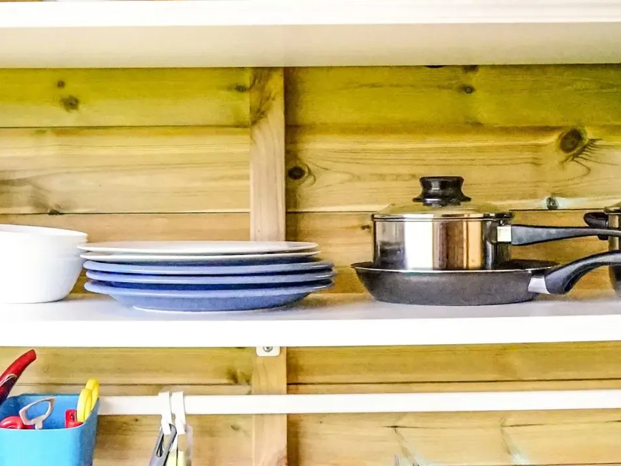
the pot with glass lid at <456, 231> camera range: 110.5 centimetres.
depth at pixel <267, 306>: 109.7 centimetres.
the frying pan at <496, 281> range from camera: 111.2 centimetres.
pixel <49, 103> depth estimate: 134.9 centimetres.
depth at the blue dinner plate at <208, 298>: 107.4 centimetres.
direct distance the pot with glass lid at <456, 231>–the frying pan at <496, 281>: 7.1 centimetres.
